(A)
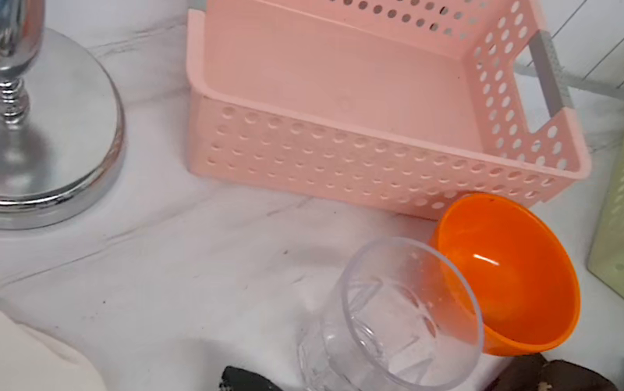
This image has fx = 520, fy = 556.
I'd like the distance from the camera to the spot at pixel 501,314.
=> 39.9 cm
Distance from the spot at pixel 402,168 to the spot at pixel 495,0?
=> 22.6 cm
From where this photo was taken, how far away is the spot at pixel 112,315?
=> 29.8 cm
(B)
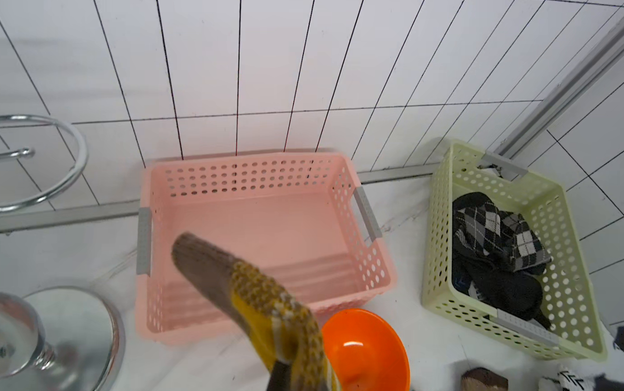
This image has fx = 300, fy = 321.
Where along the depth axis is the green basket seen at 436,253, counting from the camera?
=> 46.2 cm
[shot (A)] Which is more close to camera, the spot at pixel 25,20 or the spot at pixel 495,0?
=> the spot at pixel 25,20
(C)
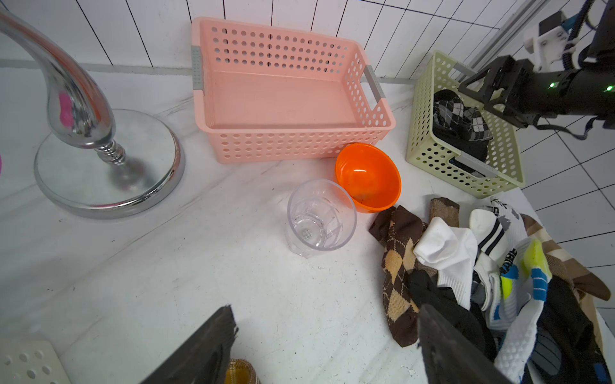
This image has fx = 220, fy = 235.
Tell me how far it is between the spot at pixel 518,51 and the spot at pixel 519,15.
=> 7.4 cm
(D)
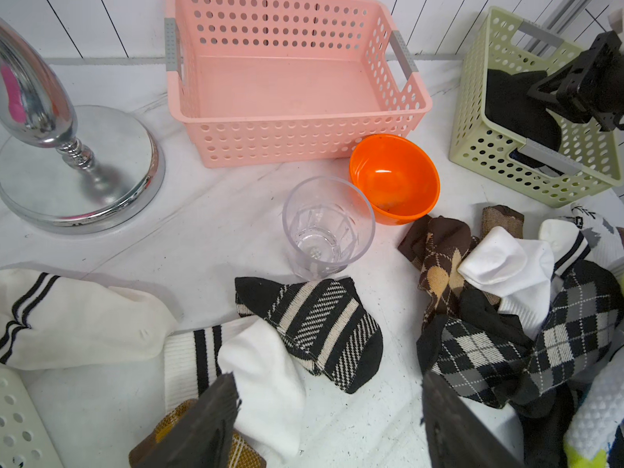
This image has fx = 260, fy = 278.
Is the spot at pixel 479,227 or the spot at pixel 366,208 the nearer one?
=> the spot at pixel 366,208
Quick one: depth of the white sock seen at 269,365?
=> 22.8 cm
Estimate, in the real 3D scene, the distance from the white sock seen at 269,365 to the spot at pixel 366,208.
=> 15.6 cm
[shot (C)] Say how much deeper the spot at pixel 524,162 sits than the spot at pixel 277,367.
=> 31.9 cm
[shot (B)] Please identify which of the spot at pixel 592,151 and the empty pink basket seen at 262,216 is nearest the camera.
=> the empty pink basket seen at 262,216
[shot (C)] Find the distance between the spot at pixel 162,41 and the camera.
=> 36.2 cm
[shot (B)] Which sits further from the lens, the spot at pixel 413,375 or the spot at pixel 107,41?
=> the spot at pixel 413,375
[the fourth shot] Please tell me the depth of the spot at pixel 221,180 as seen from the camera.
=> 32.2 cm
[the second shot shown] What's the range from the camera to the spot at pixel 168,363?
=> 33.4 cm
